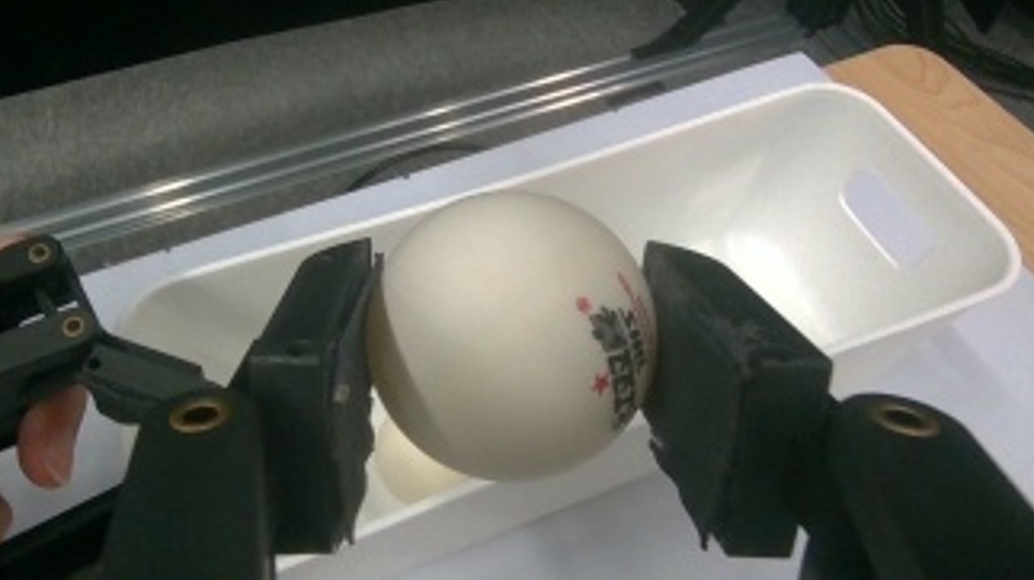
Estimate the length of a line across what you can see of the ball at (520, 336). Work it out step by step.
True size ≈ 3.5 cm
Opposite edges: (372, 336), (651, 336)
Size in pixels = 651 - 372 = 279 px
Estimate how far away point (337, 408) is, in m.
0.077
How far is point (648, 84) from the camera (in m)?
1.310
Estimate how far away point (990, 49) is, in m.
1.259
